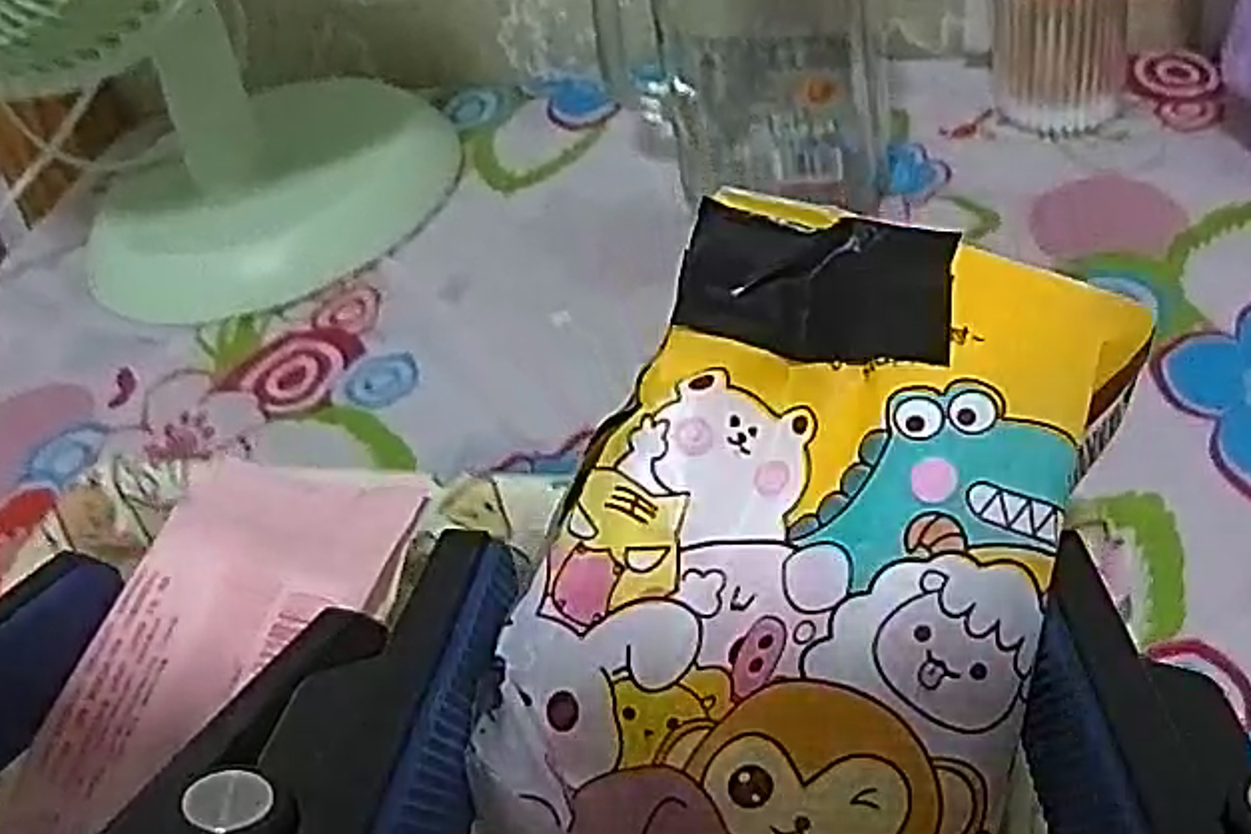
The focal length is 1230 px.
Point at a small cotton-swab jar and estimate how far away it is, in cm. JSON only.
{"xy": [1050, 44], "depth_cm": 45.7}
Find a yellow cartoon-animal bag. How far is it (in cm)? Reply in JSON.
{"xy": [751, 729], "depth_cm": 9.8}
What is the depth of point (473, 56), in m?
0.58
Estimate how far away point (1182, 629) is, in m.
0.28
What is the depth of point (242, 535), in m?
0.15
